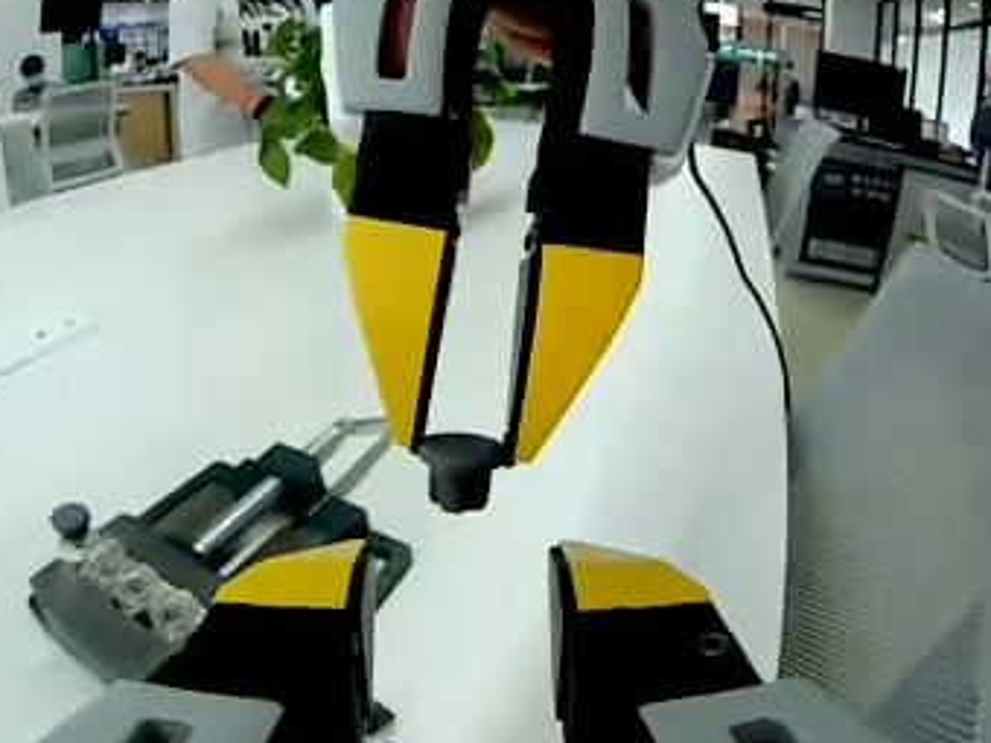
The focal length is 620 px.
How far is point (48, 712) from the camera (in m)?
0.171
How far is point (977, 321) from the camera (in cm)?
24.1
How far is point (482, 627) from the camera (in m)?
0.248
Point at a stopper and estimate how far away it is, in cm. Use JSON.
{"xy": [456, 464], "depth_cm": 12.2}
